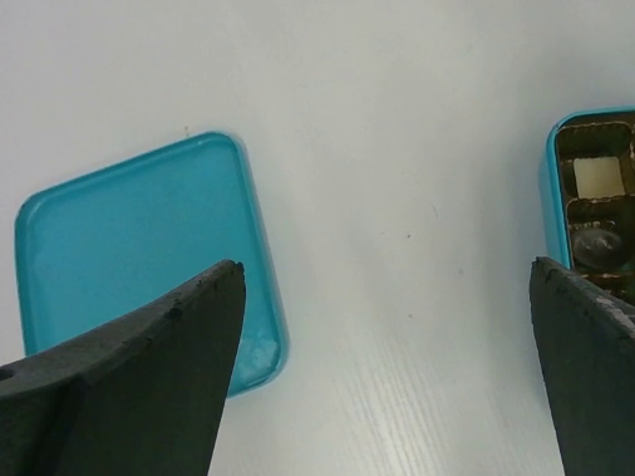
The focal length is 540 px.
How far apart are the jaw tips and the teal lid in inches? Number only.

12.6

